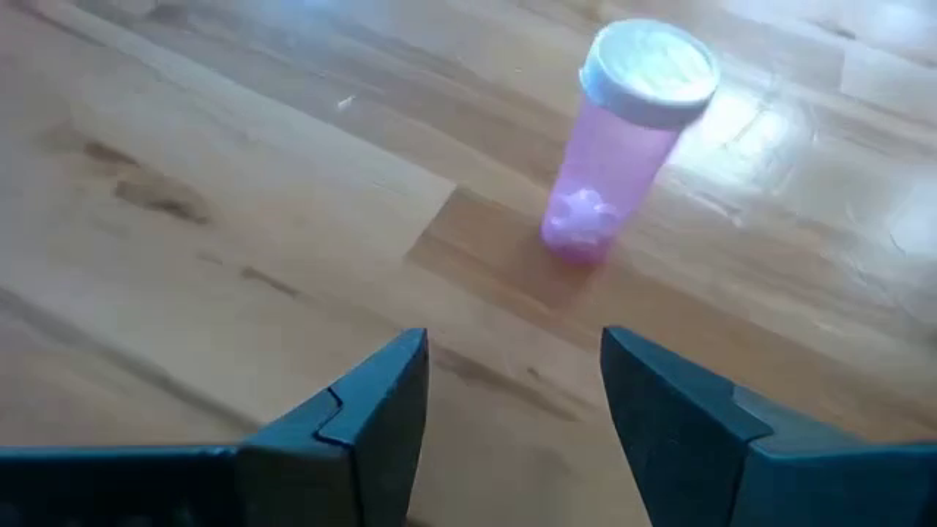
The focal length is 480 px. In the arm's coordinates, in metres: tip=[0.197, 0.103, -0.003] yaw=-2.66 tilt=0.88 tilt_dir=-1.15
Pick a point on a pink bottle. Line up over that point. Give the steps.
Pink bottle: at (649, 73)
Going straight down, the gripper lands at: (514, 366)
Offset right in the image ≈ 0.019 m
Offset up in the image ≈ 0.040 m
Image right, in the arm's axes = (cos(yaw), sin(yaw)) = (cos(-2.66), sin(-2.66)) = (-0.886, -0.463)
Image up, in the arm's axes = (-sin(yaw), cos(yaw)) = (0.463, -0.886)
Move = offset right × image right + offset up × image up = 0.019 × (-0.886, -0.463) + 0.040 × (0.463, -0.886) = (0.002, -0.044) m
New position = tip + move = (0.197, 0.103) + (0.002, -0.044) = (0.199, 0.059) m
Length of the move = √(0.002² + (-0.044)²) = 0.044 m
Already lined up (within 0.02 m)? 0.044 ≥ 0.02, so no
